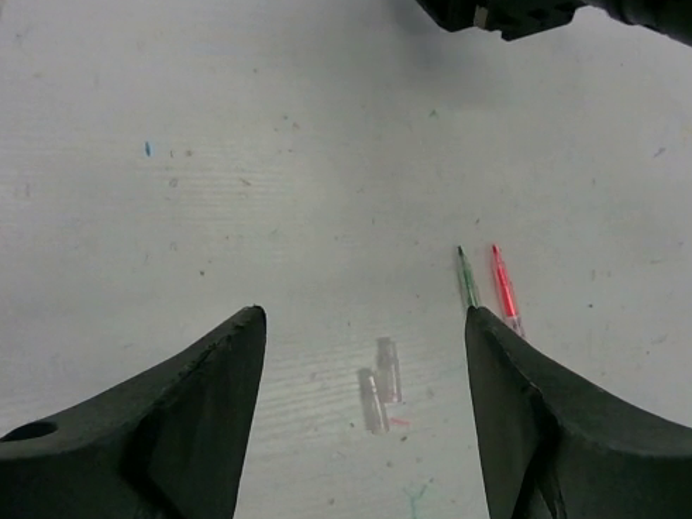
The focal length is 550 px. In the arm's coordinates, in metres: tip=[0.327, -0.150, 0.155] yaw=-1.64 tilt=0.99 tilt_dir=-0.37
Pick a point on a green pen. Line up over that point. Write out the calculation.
Green pen: pixel (465, 272)
Going straight down, the gripper lands at: (266, 296)
Gap right in the picture ~ 0.116 m
Gap up in the picture ~ 0.012 m
Picture right, in the arm's axes = (cos(yaw), sin(yaw)) = (cos(-1.64), sin(-1.64)) = (-0.069, -0.998)
Picture up, in the arm's axes = (-sin(yaw), cos(yaw)) = (0.998, -0.069)
Move = gap right * picture right + gap up * picture up = 0.116 * (-0.069, -0.998) + 0.012 * (0.998, -0.069) = (0.004, -0.117) m
Goal = tip + move = (0.327, -0.150) + (0.004, -0.117) = (0.331, -0.267) m
Distance to move = sqrt(0.004**2 + (-0.117)**2) = 0.117 m
Lined up already (within 0.02 m)? 0.117 >= 0.02, so no
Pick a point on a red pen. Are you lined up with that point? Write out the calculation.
Red pen: pixel (502, 279)
Going straight down, the gripper lands at: (266, 296)
Gap right in the picture ~ 0.144 m
Gap up in the picture ~ 0.008 m
Picture right, in the arm's axes = (cos(yaw), sin(yaw)) = (cos(-1.64), sin(-1.64)) = (-0.069, -0.998)
Picture up, in the arm's axes = (-sin(yaw), cos(yaw)) = (0.998, -0.069)
Move = gap right * picture right + gap up * picture up = 0.144 * (-0.069, -0.998) + 0.008 * (0.998, -0.069) = (-0.002, -0.144) m
Goal = tip + move = (0.327, -0.150) + (-0.002, -0.144) = (0.325, -0.294) m
Distance to move = sqrt((-0.002)**2 + (-0.144)**2) = 0.144 m
Lined up (within 0.02 m)? 0.144 >= 0.02, so no
